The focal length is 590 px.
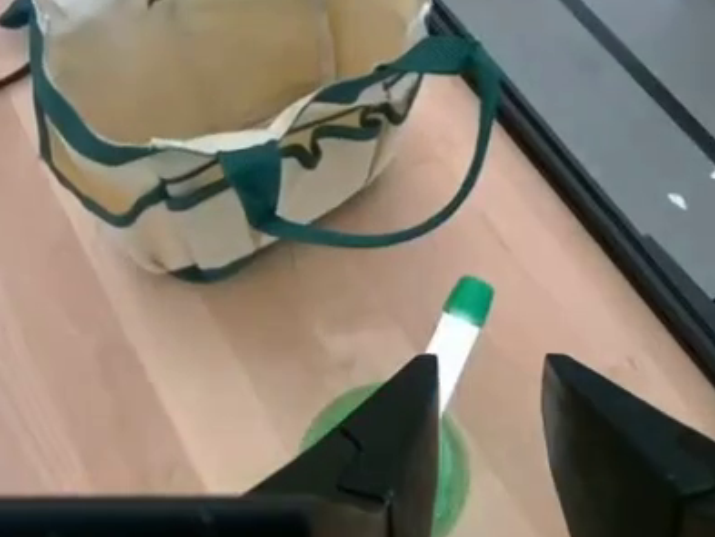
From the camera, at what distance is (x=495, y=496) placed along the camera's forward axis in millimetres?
329

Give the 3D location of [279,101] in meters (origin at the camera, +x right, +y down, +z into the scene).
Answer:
(-0.053, -0.117, 0.421)

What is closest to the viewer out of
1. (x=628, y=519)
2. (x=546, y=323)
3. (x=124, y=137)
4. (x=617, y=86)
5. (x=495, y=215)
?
(x=628, y=519)

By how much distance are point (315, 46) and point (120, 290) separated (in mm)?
194

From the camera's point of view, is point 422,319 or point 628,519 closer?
point 628,519

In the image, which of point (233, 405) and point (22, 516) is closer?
point (22, 516)

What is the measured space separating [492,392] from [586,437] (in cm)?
29.0

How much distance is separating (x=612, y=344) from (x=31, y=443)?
1.141 feet

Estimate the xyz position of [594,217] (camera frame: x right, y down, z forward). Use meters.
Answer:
(0.169, -0.036, 0.400)

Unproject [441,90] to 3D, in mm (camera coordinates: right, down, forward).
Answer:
(68, -142, 463)

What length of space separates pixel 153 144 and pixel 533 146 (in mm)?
281

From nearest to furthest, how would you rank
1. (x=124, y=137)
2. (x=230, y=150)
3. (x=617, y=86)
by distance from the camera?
(x=230, y=150) < (x=124, y=137) < (x=617, y=86)

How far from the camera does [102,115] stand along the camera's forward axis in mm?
324

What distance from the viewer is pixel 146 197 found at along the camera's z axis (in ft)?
0.918

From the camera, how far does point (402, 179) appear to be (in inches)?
16.66

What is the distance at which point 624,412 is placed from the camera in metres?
0.074

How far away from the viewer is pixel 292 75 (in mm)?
403

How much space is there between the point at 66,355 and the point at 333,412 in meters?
0.155

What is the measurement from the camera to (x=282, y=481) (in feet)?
0.207

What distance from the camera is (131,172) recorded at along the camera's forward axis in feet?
0.876

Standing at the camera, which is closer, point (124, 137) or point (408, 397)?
point (408, 397)

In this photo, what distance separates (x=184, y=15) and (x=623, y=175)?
1.423 m

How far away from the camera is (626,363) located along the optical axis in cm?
36.9
